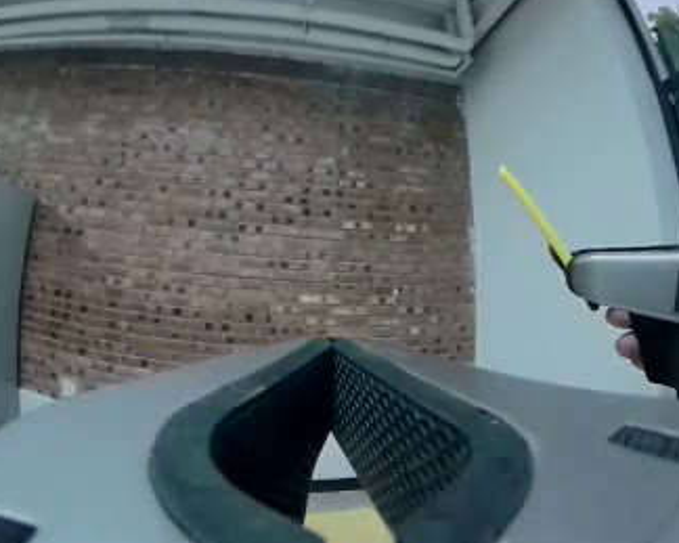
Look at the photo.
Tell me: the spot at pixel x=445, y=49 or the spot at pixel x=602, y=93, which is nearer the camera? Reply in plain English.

Between the spot at pixel x=445, y=49 and the spot at pixel x=602, y=93, the one more in the foreground is the spot at pixel x=602, y=93.

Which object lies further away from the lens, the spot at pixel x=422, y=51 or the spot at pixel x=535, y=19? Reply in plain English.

Depth comparison of the spot at pixel x=422, y=51 and the spot at pixel x=535, y=19: the farther is the spot at pixel x=422, y=51.

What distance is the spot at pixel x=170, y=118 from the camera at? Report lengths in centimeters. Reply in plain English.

The depth of the spot at pixel x=170, y=118 is 147cm.

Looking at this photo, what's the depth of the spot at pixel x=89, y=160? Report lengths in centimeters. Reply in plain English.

The image puts the spot at pixel x=89, y=160 at a depth of 138cm.

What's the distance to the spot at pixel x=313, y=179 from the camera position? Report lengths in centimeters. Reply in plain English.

Along the camera's viewing axis, the spot at pixel x=313, y=179 is 166cm out.

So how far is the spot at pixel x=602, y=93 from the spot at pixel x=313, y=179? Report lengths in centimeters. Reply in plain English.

The distance of the spot at pixel x=602, y=93 from the spot at pixel x=313, y=179 is about 142cm.

